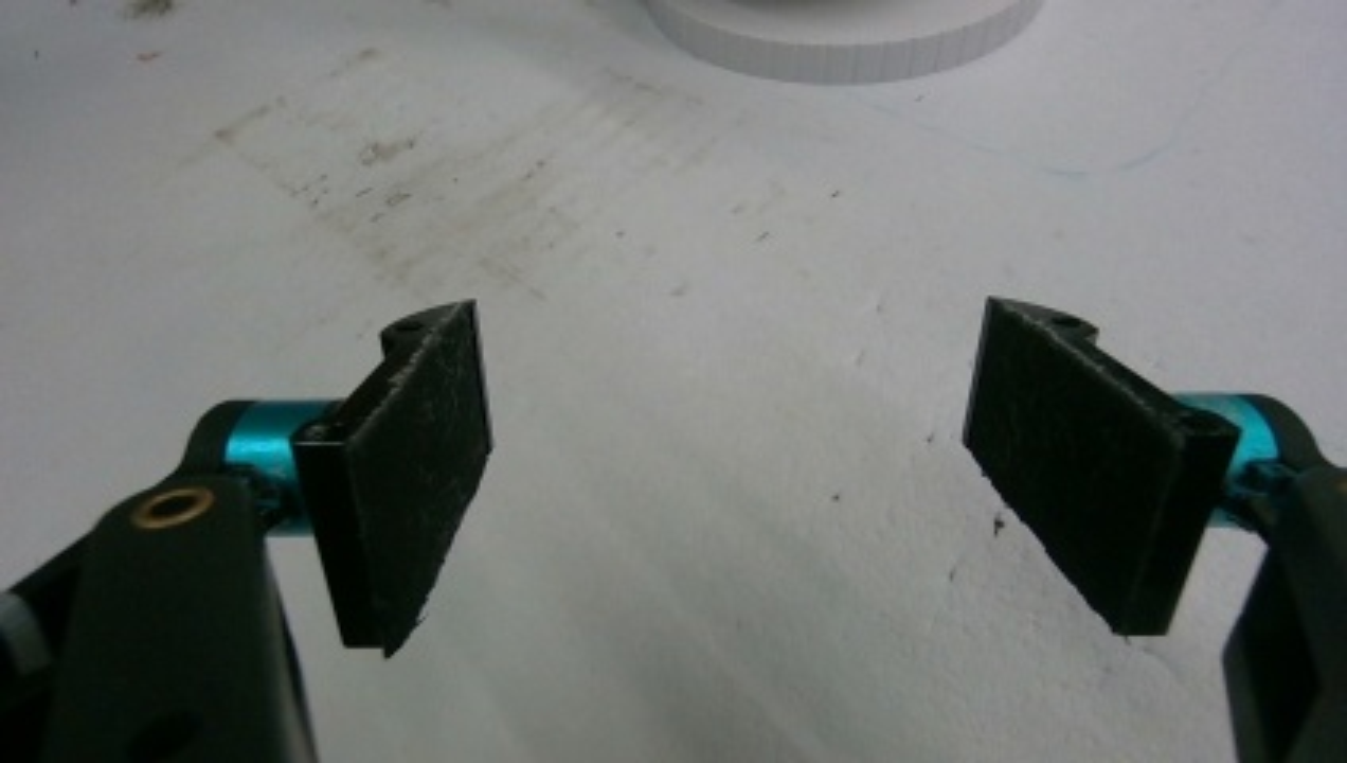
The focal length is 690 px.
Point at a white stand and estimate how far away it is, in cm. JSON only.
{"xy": [843, 39], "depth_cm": 24.7}
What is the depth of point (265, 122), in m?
0.276
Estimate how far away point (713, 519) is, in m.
0.159
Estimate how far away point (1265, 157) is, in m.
0.210
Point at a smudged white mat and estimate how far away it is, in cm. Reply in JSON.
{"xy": [716, 319], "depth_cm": 19.3}
